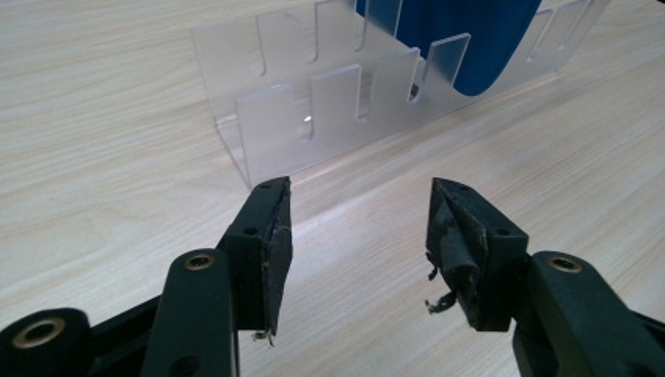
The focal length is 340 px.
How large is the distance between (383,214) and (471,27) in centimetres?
12.3

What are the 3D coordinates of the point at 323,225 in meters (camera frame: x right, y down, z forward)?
(-0.005, 0.020, 0.191)

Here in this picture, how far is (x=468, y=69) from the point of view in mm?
214

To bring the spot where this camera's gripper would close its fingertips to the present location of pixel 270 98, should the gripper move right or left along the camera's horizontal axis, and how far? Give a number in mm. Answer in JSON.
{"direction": "left", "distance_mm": 38}

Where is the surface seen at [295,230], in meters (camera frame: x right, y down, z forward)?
(-0.020, 0.023, 0.188)

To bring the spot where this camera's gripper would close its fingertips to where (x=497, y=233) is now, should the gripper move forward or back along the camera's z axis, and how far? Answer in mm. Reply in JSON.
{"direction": "back", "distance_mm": 40}

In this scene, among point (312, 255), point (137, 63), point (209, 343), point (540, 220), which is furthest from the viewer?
point (137, 63)

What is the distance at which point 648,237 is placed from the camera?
0.202 metres

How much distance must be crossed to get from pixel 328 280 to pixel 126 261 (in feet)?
0.334

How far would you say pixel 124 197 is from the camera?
191 millimetres

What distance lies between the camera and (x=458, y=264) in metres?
0.080

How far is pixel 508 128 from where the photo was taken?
0.252m

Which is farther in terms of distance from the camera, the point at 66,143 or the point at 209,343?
the point at 66,143

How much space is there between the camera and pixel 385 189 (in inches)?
8.24

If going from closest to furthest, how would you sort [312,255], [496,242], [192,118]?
[496,242]
[312,255]
[192,118]

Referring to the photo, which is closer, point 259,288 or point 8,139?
point 259,288

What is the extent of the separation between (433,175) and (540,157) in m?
0.083

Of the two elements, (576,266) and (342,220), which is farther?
(342,220)

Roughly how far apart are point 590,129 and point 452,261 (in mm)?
251

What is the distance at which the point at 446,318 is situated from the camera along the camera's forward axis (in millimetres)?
165

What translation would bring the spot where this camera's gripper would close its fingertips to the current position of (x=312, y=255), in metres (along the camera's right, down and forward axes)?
(-0.020, 0.028, 0.066)

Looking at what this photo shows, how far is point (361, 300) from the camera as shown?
0.549ft

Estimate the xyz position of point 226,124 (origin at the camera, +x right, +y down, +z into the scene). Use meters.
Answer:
(-0.071, -0.043, 0.228)

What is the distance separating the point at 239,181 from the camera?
20.4 cm

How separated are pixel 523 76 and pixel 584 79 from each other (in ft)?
0.233

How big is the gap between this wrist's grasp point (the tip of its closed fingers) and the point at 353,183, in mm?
97

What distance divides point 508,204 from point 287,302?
145mm
